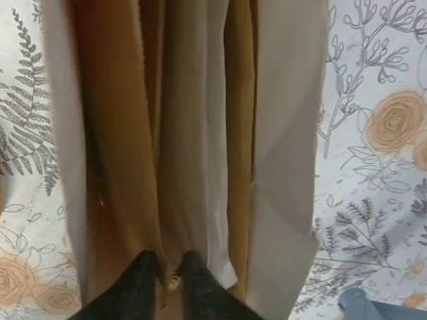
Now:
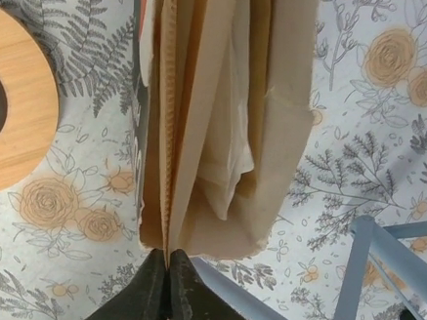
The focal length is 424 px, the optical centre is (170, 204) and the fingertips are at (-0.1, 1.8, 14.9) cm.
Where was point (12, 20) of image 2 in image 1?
out of view
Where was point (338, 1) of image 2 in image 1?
[339, 62]
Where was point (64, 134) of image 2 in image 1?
[12, 213]
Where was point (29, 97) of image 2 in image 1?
out of view
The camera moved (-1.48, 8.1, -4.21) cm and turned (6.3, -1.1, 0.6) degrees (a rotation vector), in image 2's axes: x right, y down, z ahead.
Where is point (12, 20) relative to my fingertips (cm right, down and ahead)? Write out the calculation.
Same point in image 1: out of view, so can't triangulate
Depth ≈ 23.0 cm
Right of the camera = (x − centre x) × depth ÷ focal length = (12 − 170) × 23.0 ÷ 424 = -8.6 cm
Down from the camera = (y − centre y) × depth ÷ focal length = (20 − 204) × 23.0 ÷ 424 = -10.0 cm
Offset = (right, down, depth) − fingertips = (-8.6, -10.0, 23.0) − (-0.1, 1.8, 14.9) = (-8.5, -11.8, 8.1) cm
Would the fingertips close on that exact spot? no
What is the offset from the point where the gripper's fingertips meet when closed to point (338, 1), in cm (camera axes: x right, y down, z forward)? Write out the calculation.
Same point in image 1: (339, 62)
Lens distortion: small
Without the rotation = (339, 62) rotated by (-6.3, 1.1, -0.6) degrees = (342, 110)
Parallax in y = 110 − 1 = 109 px
Pixels from centre = 110 − 204 = -94 px
Depth = (focal length × move down − pixels from centre × move ahead) ÷ parallax = (424 × 8.1 − (-94) × (-4.21)) ÷ 109 = (3434.4 − 395.74) ÷ 109 = 3038.66 ÷ 109 = 27.9 cm
Right of the camera ≈ 11.2 cm
Down from the camera ≈ -13.5 cm
Offset = (right, down, depth) − fingertips = (11.2, -13.5, 27.9) − (-0.1, 1.8, 14.9) = (11.3, -15.3, 13.0) cm
Would the fingertips close on that exact spot? no
